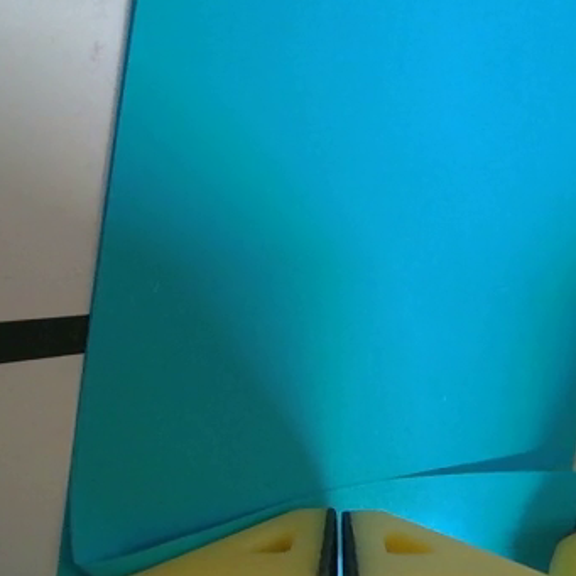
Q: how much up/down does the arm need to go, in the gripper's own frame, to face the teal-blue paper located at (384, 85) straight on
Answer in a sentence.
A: Viewed through the wrist-mounted camera, the teal-blue paper located at (384, 85) is displaced vertically from the gripper's boresight by 0.058 meters up.
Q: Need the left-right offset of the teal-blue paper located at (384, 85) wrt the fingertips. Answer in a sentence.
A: The lateral shift required before the jaws line up with the teal-blue paper located at (384, 85) is 0.006 meters to the right.
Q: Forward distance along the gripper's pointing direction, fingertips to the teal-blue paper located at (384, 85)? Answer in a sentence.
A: The forward distance from the fingertips along the tool axis to the teal-blue paper located at (384, 85) is 0.024 meters.
